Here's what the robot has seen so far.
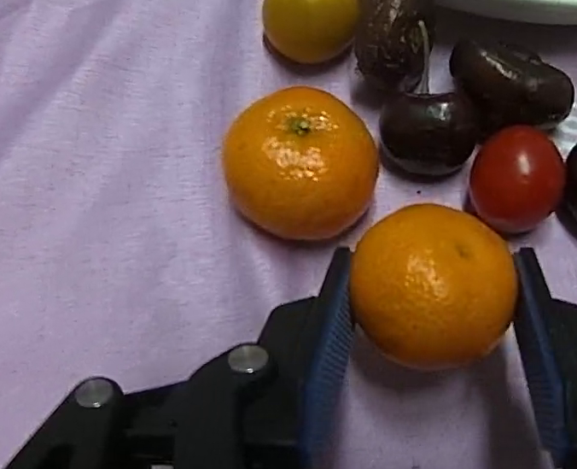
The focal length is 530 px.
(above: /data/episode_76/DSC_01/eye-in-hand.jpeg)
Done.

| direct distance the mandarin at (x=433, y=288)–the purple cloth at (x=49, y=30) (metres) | 0.204 |
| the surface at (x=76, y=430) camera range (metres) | 0.075 |
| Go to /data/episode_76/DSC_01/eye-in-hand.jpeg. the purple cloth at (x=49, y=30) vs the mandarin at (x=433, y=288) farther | purple cloth |
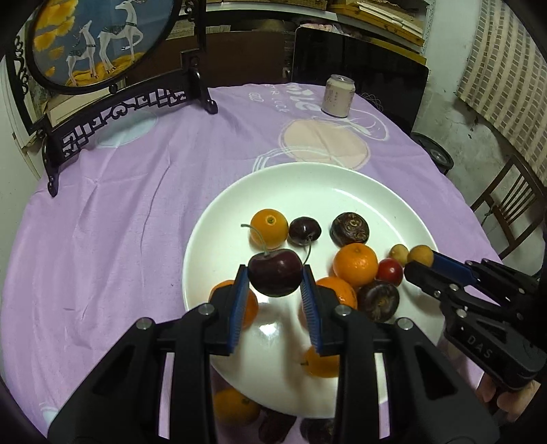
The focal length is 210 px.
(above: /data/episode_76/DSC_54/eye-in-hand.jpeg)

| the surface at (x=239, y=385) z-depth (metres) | 0.105 |
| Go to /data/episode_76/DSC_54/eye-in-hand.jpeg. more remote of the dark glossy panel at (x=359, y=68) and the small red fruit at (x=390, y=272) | dark glossy panel |
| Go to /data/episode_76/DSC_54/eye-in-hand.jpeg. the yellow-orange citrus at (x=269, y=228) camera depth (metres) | 0.178 |
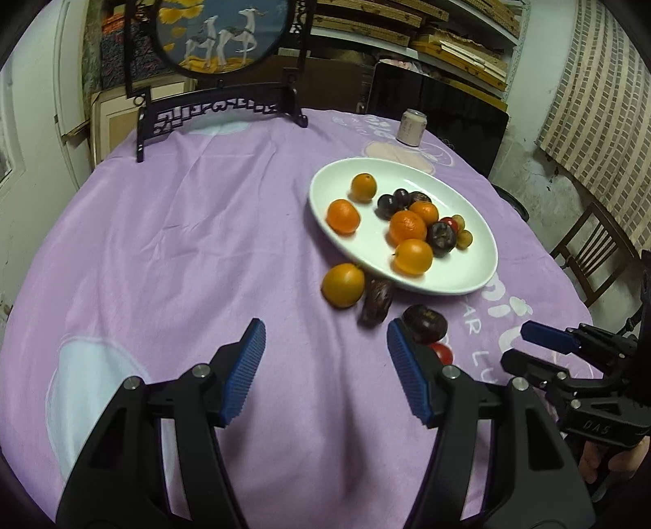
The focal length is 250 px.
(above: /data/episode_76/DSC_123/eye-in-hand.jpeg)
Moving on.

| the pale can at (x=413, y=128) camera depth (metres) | 0.529 |
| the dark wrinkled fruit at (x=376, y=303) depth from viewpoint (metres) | 0.197 |
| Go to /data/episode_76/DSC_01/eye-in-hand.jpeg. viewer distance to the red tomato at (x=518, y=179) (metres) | 0.136 |
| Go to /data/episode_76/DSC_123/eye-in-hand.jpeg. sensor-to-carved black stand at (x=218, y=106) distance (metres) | 0.437 |
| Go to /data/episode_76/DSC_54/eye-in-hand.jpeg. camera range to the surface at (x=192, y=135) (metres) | 0.328 |
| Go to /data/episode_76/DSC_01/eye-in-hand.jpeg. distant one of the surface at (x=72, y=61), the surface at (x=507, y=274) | surface at (x=72, y=61) |
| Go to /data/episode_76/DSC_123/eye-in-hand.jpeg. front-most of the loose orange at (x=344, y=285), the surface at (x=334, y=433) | surface at (x=334, y=433) |
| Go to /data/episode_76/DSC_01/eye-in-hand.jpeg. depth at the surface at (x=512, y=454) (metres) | 0.125 |
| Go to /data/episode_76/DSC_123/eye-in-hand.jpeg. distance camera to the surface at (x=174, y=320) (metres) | 0.178 |
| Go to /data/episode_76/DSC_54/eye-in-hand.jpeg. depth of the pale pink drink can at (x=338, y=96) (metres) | 0.380 |
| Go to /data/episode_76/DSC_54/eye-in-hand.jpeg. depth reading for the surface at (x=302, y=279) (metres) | 0.113 |
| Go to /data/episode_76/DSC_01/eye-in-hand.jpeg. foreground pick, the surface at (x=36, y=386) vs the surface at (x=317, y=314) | surface at (x=317, y=314) |
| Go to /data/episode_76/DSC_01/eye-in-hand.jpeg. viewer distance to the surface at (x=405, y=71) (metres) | 0.161 |
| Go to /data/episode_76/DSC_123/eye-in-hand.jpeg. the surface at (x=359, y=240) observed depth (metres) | 0.277 |
